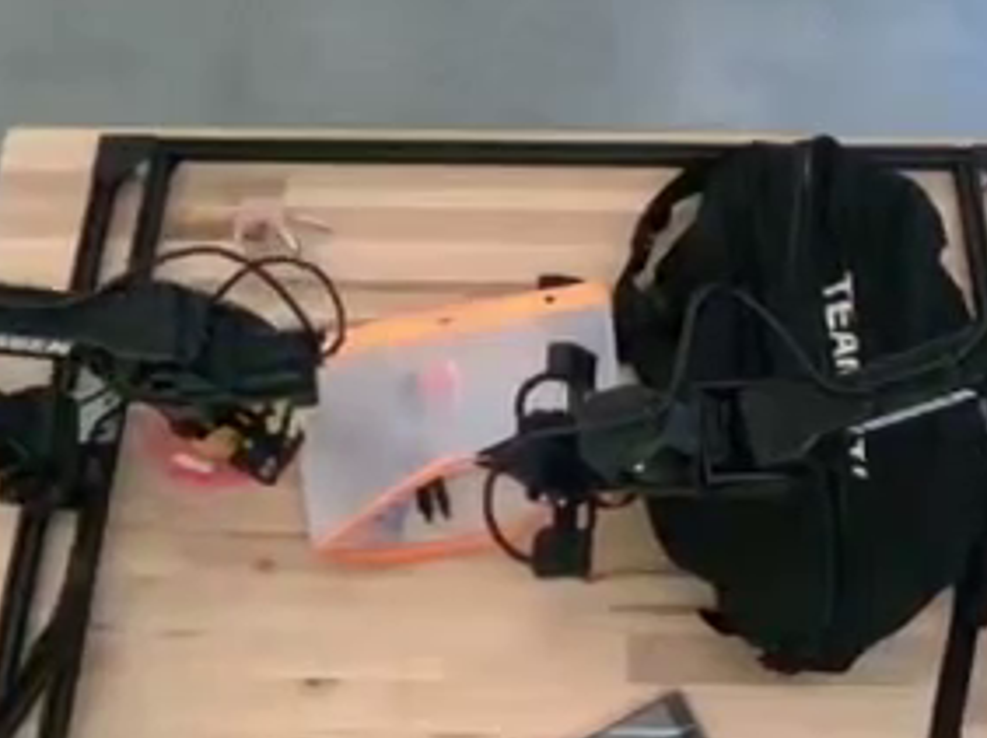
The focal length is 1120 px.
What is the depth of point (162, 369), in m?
0.78
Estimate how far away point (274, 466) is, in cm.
94.2
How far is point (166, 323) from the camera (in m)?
0.78
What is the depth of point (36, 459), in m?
0.90
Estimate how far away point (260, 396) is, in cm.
86.1
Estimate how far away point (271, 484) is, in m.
0.94
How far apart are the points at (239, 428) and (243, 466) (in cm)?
3.4
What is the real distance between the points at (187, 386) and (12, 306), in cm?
12.7
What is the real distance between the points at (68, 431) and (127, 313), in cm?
21.4
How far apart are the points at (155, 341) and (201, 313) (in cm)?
4.4
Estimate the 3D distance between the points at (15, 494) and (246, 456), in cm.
19.6
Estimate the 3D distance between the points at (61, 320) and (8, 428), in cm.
18.9
